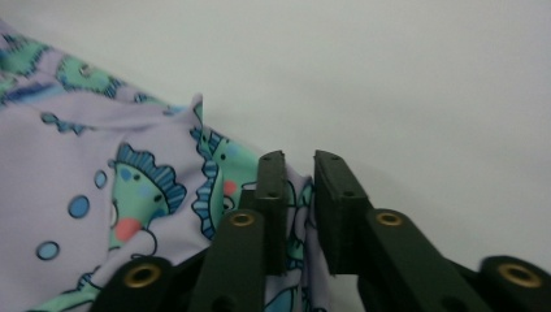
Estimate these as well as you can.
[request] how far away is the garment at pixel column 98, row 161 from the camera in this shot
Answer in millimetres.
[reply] 85 mm
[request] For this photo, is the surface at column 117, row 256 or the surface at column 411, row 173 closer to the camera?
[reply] the surface at column 117, row 256
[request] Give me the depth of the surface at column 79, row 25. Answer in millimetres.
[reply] 193 mm
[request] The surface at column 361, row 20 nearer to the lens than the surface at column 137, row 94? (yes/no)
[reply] no
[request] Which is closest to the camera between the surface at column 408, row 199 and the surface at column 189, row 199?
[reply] the surface at column 189, row 199
